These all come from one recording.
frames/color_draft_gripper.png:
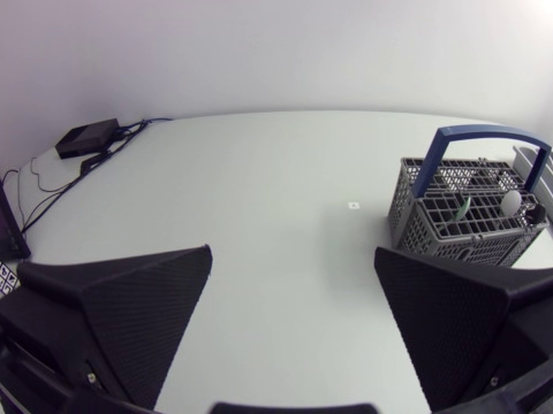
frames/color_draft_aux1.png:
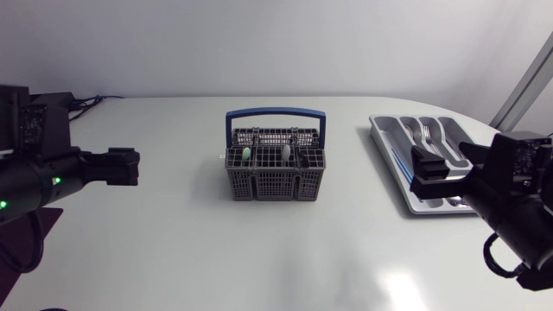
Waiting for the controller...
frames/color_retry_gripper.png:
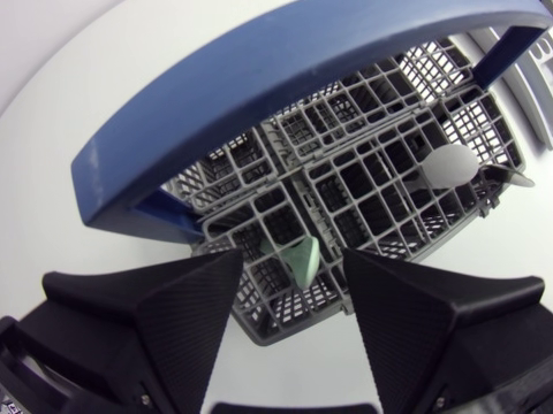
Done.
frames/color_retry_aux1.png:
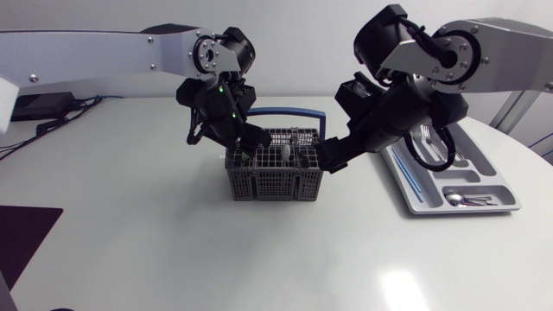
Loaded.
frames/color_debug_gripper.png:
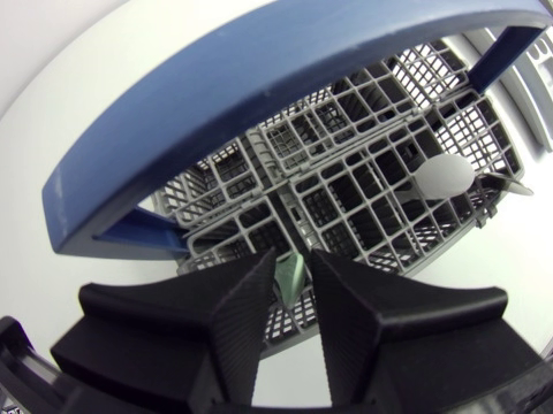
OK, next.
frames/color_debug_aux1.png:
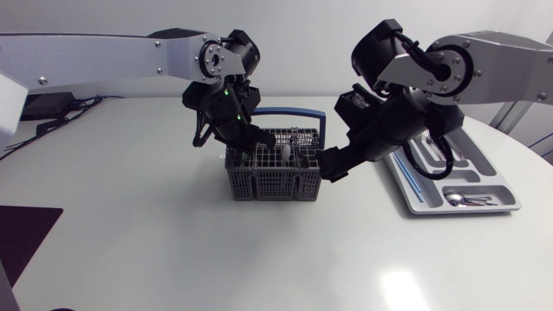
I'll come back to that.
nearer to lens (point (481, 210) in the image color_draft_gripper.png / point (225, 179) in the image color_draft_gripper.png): Point (481, 210) in the image color_draft_gripper.png
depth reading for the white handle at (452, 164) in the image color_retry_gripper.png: 11 centimeters
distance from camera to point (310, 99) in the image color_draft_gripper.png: 69 centimeters
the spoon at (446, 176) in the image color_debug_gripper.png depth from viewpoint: 10 centimeters
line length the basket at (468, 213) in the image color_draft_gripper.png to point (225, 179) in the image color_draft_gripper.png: 43 centimeters
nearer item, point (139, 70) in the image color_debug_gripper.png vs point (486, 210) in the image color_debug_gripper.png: Point (486, 210) in the image color_debug_gripper.png
